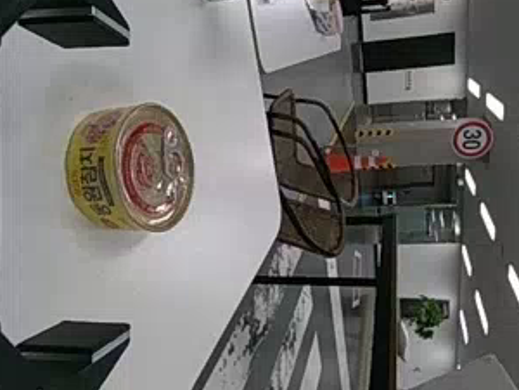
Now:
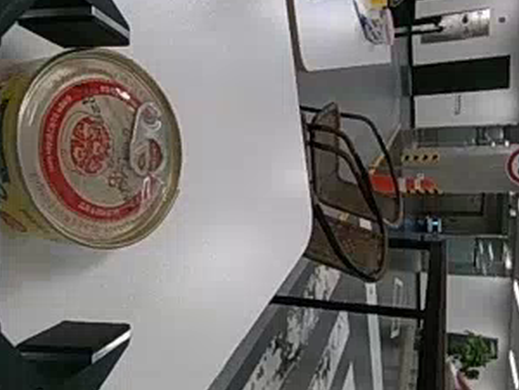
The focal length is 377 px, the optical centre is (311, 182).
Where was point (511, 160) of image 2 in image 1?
[456, 134]
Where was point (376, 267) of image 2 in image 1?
[335, 244]
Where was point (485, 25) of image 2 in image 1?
[430, 2]
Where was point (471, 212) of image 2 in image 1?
[424, 182]
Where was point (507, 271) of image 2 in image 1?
[456, 237]
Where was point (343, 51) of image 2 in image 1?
[297, 47]
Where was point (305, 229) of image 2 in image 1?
[276, 220]
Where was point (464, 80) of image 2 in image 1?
[413, 57]
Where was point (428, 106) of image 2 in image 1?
[379, 83]
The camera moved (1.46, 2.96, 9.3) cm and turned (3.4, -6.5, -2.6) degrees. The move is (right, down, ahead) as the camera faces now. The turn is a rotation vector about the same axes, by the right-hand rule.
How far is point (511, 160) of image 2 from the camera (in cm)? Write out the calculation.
Same point in image 1: (456, 134)
Lens distortion: small
Without the rotation = (456, 134) rotated by (-3.4, 6.5, 2.6) degrees = (508, 163)
Parallax in x = 508 - 511 = -3 px, too small to triangulate
Depth by eye ~ 401.7 cm
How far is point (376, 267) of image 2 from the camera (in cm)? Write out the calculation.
Same point in image 1: (335, 244)
Lens distortion: small
Without the rotation = (335, 244) rotated by (-3.4, 6.5, 2.6) degrees = (376, 270)
Parallax in y = 270 - 267 = 3 px, too small to triangulate
Depth by eye ~ 126.9 cm
